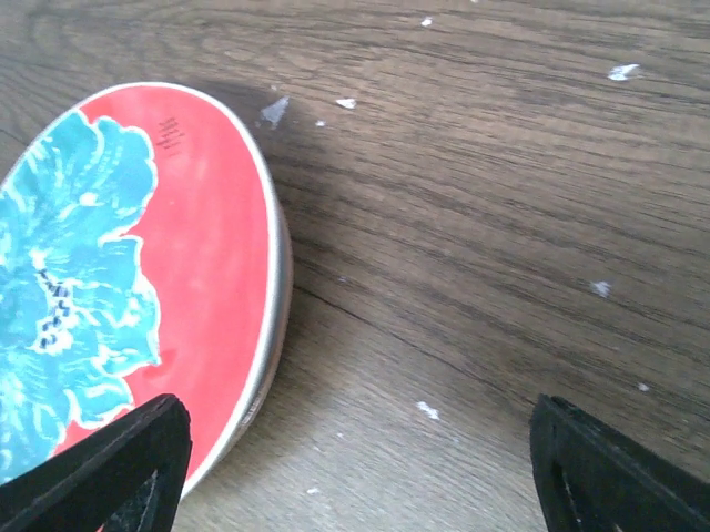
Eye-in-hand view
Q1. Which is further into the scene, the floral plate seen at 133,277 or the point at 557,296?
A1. floral plate seen at 133,277

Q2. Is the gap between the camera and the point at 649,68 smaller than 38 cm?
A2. Yes

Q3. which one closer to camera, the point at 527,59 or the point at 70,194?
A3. point at 527,59

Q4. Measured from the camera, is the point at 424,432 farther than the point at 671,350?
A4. Yes

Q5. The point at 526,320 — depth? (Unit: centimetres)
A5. 16.1

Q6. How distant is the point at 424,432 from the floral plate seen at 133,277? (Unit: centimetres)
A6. 15.7

